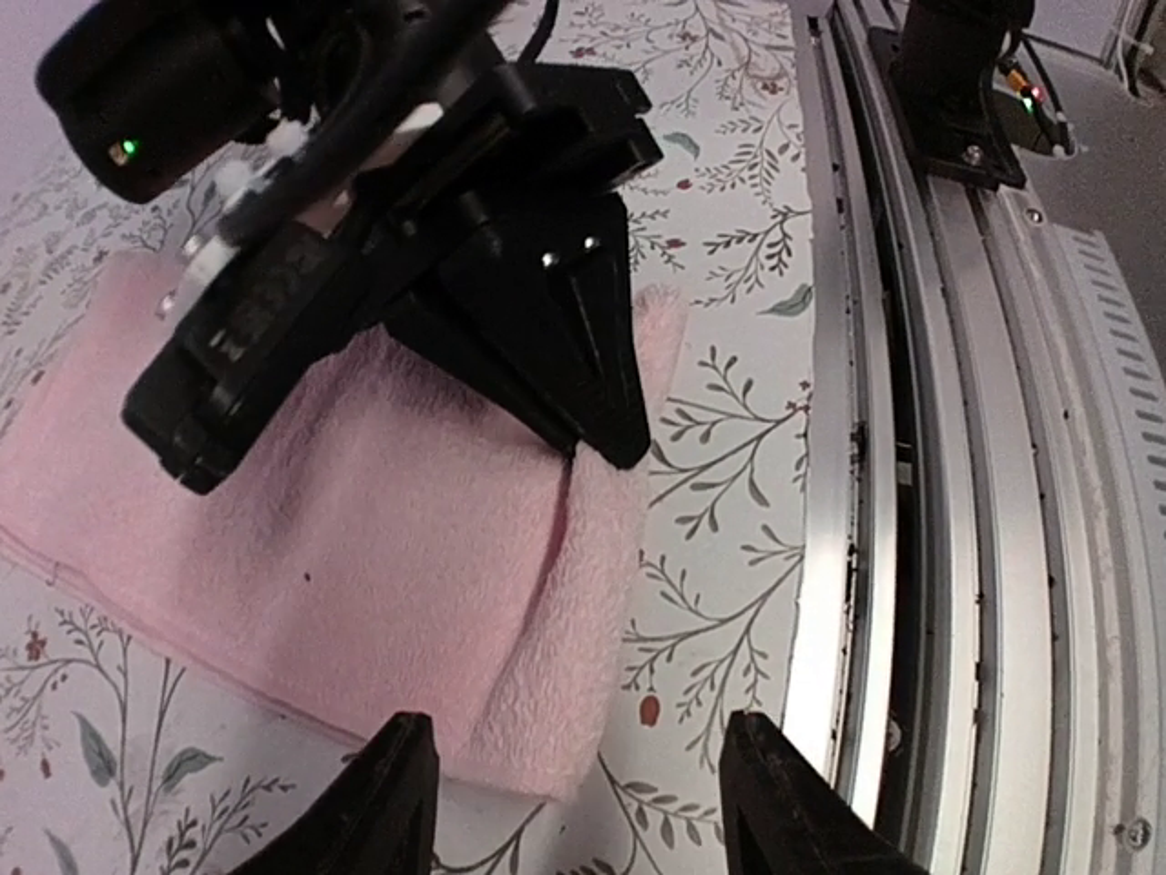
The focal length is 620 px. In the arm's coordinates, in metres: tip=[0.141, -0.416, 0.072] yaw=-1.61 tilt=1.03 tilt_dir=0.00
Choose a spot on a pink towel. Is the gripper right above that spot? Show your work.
Pink towel: pixel (398, 555)
Where the gripper would land: (596, 762)
Error right in the image ≈ -0.059 m
Error up in the image ≈ 0.059 m
Image right, in the arm's axes = (cos(yaw), sin(yaw)) = (cos(-1.61), sin(-1.61)) = (-0.039, -0.999)
Image up, in the arm's axes = (-sin(yaw), cos(yaw)) = (0.999, -0.039)
Move = error right * image right + error up * image up = -0.059 * (-0.039, -0.999) + 0.059 * (0.999, -0.039) = (0.061, 0.057) m
New position = tip + move = (0.141, -0.416) + (0.061, 0.057) = (0.202, -0.359) m
Distance to move = sqrt(0.061^2 + 0.057^2) = 0.083 m
Lined up (within 0.02 m)? 0.083 >= 0.02, so no
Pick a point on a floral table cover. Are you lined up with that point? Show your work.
Floral table cover: pixel (135, 766)
Where the gripper would land: (596, 762)
Error right in the image ≈ -0.151 m
Error up in the image ≈ -0.020 m
Image right, in the arm's axes = (cos(yaw), sin(yaw)) = (cos(-1.61), sin(-1.61)) = (-0.039, -0.999)
Image up, in the arm's axes = (-sin(yaw), cos(yaw)) = (0.999, -0.039)
Move = error right * image right + error up * image up = -0.151 * (-0.039, -0.999) + (-0.020) * (0.999, -0.039) = (-0.014, 0.152) m
New position = tip + move = (0.141, -0.416) + (-0.014, 0.152) = (0.127, -0.264) m
Distance to move = sqrt((-0.014)^2 + 0.152^2) = 0.153 m
Lined up (within 0.02 m)? 0.153 >= 0.02, so no
